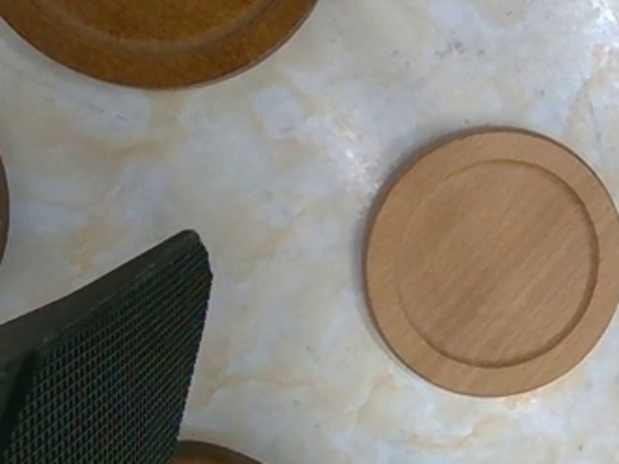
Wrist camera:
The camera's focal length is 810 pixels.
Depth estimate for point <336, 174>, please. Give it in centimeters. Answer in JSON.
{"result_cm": 26.4}
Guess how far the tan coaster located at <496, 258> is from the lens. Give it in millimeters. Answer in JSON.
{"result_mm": 264}
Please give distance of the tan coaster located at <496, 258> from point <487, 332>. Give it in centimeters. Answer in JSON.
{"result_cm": 2.5}
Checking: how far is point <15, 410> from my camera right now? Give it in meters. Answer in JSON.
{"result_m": 0.090}
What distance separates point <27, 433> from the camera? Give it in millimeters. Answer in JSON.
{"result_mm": 93}
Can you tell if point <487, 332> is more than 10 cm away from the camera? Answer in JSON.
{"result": true}
